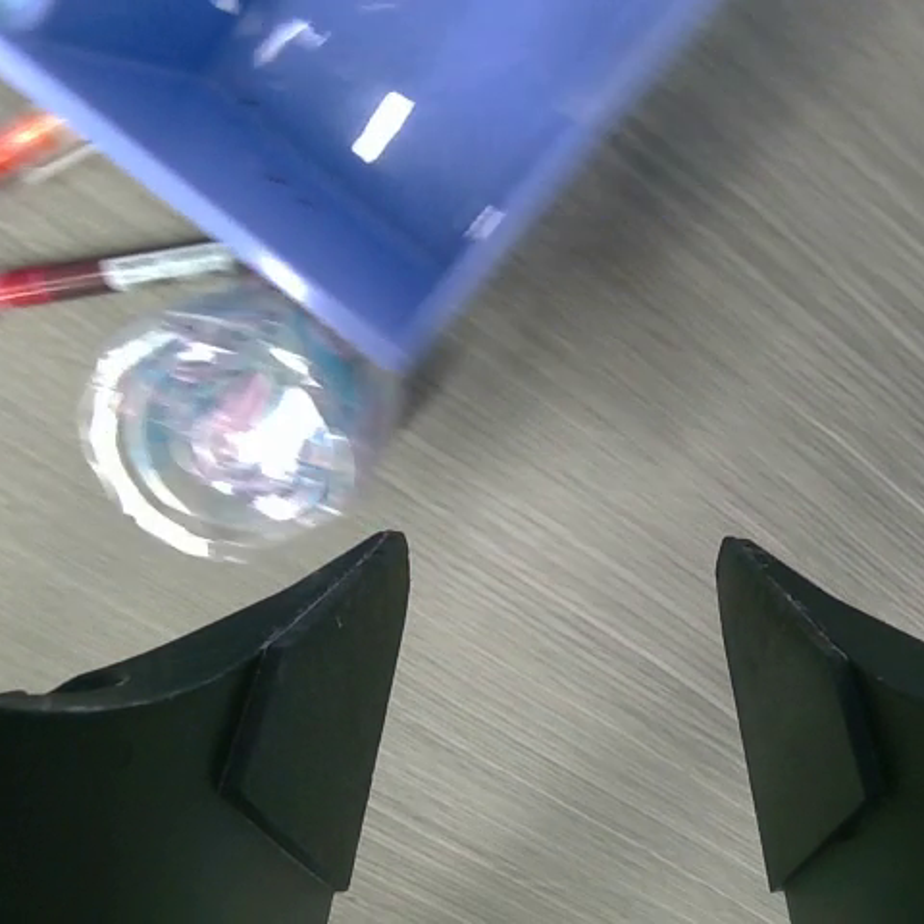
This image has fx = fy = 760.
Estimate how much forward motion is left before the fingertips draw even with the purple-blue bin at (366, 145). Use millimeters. Roughly 93 mm.
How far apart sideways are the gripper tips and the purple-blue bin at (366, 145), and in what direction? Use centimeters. For the purple-blue bin at (366, 145): 4.8 cm left.
